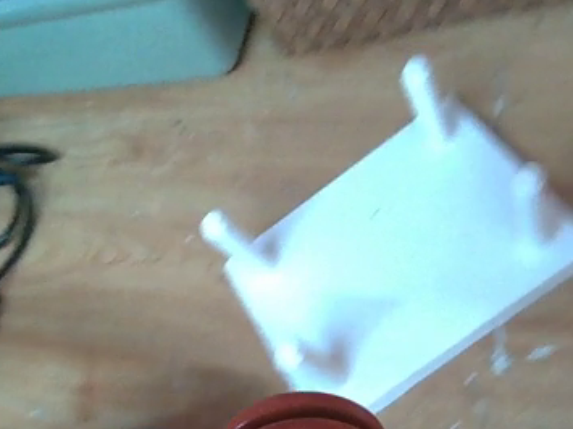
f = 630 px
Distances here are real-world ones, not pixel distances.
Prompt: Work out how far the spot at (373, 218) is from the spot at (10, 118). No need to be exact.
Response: 14 inches.

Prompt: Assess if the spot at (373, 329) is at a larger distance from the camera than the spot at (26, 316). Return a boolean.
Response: False

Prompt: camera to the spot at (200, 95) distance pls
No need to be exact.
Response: 18 inches.

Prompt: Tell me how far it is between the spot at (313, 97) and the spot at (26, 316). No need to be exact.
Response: 10 inches.

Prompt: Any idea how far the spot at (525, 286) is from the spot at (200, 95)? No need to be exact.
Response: 11 inches.

